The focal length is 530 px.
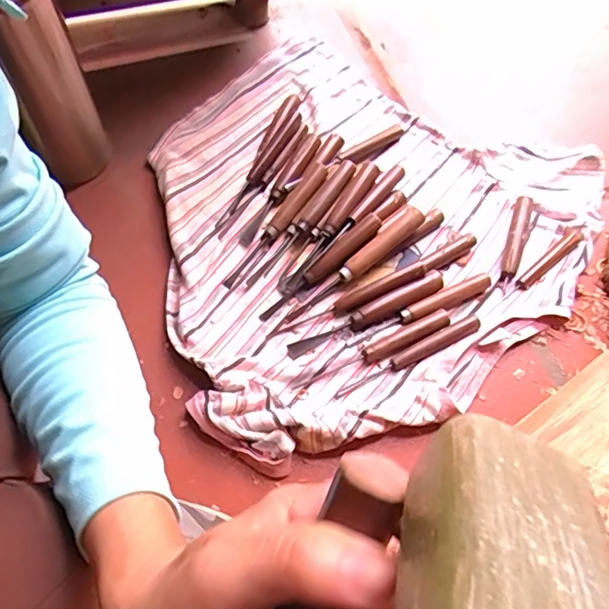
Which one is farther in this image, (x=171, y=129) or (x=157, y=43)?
(x=157, y=43)

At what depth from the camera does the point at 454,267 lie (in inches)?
25.36

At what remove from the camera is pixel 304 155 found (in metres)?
0.68

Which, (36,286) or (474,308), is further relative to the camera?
(474,308)

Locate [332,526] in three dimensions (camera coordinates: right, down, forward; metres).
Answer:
(0.008, 0.063, 0.152)

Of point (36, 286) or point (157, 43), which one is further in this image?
point (157, 43)

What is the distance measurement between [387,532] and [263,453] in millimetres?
369

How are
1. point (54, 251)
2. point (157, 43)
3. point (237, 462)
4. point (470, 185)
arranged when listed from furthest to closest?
point (157, 43) > point (470, 185) > point (237, 462) > point (54, 251)

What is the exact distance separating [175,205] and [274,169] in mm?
133

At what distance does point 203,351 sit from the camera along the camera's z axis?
54.4 cm

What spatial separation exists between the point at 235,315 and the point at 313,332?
0.287ft

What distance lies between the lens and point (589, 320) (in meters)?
0.64

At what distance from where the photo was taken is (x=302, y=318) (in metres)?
0.59

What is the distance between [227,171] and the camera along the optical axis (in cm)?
68.1

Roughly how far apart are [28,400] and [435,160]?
2.082 feet

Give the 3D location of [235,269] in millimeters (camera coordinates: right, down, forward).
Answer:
(-79, -40, 611)

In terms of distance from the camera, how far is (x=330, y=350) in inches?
22.65

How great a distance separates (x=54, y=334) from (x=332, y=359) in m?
0.34

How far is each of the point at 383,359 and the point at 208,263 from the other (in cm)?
22.4

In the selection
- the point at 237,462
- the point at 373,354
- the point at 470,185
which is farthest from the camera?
the point at 470,185

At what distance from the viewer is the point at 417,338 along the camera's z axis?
1.930 feet

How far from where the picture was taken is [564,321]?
61.5cm

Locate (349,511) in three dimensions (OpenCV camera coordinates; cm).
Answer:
(1.3, 5.9, 15.3)
